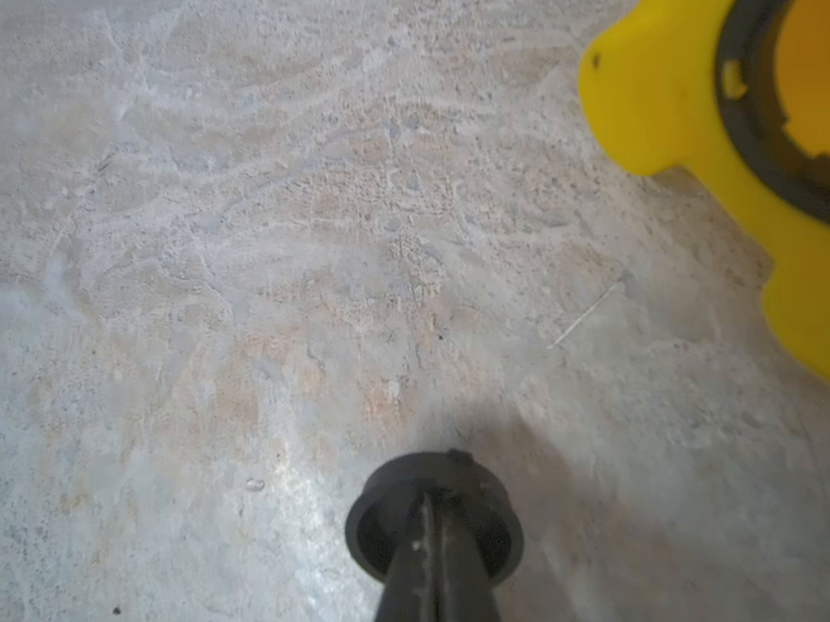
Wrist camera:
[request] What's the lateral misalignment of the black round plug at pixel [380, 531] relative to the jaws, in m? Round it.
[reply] left: 0.01 metres
